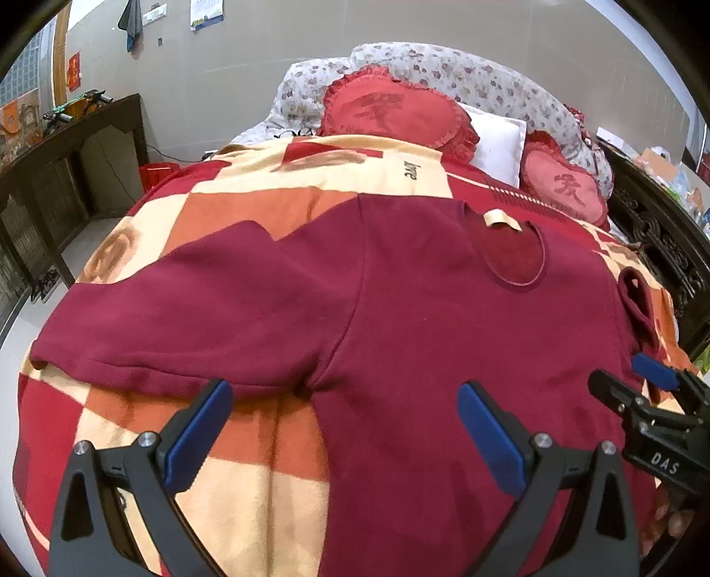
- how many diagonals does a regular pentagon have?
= five diagonals
- please estimate depth for the point at x=461, y=436
In m, please.
= 0.155
- Let me know the depth of the shirt located at x=422, y=320. In m, please.
= 0.201
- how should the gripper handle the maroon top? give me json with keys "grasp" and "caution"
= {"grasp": "pinch the fabric at the edge of a sleeve or hem", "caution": "lift slowly so it doesn't bunch up or drag the blanket along"}
- So how far away from us is the bed located at x=266, y=488 in this picture (m)?
= 0.132
- Which has the lower depth value, the point at x=569, y=342 or the point at x=538, y=182?
= point at x=569, y=342
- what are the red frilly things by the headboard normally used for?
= they're pillows, used for resting your head on or decorating the bed.
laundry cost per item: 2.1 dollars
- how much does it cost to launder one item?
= it costs 2.1 dollars per item.
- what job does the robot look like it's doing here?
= folding a maroon sweatshirt
